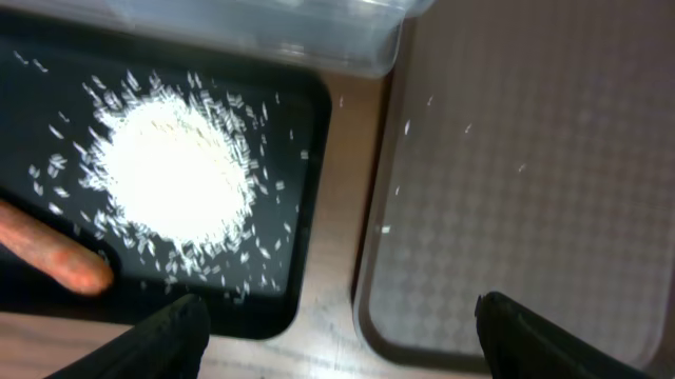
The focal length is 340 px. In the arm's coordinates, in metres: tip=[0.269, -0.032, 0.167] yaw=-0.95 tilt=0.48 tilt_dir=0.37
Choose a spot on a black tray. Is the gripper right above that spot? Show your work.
Black tray: pixel (78, 52)
Spot straight below the gripper: (309, 235)
Offset right in the picture ≈ -0.172 m
Offset up in the picture ≈ 0.136 m
Picture right, in the arm's axes = (cos(yaw), sin(yaw)) = (cos(-0.95), sin(-0.95)) = (0.582, -0.813)
Picture up, in the arm's axes = (-sin(yaw), cos(yaw)) = (0.813, 0.582)
Move = offset right × picture right + offset up × picture up = -0.172 × (0.582, -0.813) + 0.136 × (0.813, 0.582) = (0.010, 0.219) m
New position = tip + move = (0.269, -0.032) + (0.010, 0.219) = (0.279, 0.187) m
Length of the move = √(0.010² + 0.219²) = 0.219 m
Lined up (within 0.02 m)? 0.219 ≥ 0.02, so no
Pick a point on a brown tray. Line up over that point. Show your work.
Brown tray: pixel (523, 200)
Spot straight below the gripper: (309, 235)
Offset right in the picture ≈ 0.183 m
Offset up in the picture ≈ 0.029 m
Picture right, in the arm's axes = (cos(yaw), sin(yaw)) = (cos(-0.95), sin(-0.95)) = (0.582, -0.813)
Picture up, in the arm's axes = (-sin(yaw), cos(yaw)) = (0.813, 0.582)
Move = offset right × picture right + offset up × picture up = 0.183 × (0.582, -0.813) + 0.029 × (0.813, 0.582) = (0.130, -0.132) m
New position = tip + move = (0.269, -0.032) + (0.130, -0.132) = (0.399, -0.164) m
Length of the move = √(0.130² + (-0.132)²) = 0.185 m
Lined up already (within 0.02 m)? 0.185 ≥ 0.02, so no
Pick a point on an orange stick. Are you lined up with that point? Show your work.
Orange stick: pixel (53, 253)
Spot straight below the gripper: (309, 235)
Offset right in the picture ≈ -0.173 m
Offset up in the picture ≈ -0.009 m
Picture right, in the arm's axes = (cos(yaw), sin(yaw)) = (cos(-0.95), sin(-0.95)) = (0.582, -0.813)
Picture up, in the arm's axes = (-sin(yaw), cos(yaw)) = (0.813, 0.582)
Move = offset right × picture right + offset up × picture up = -0.173 × (0.582, -0.813) + (-0.009) × (0.813, 0.582) = (-0.108, 0.135) m
New position = tip + move = (0.269, -0.032) + (-0.108, 0.135) = (0.161, 0.103) m
Length of the move = √((-0.108)² + 0.135²) = 0.173 m
Lined up (within 0.02 m)? 0.173 ≥ 0.02, so no
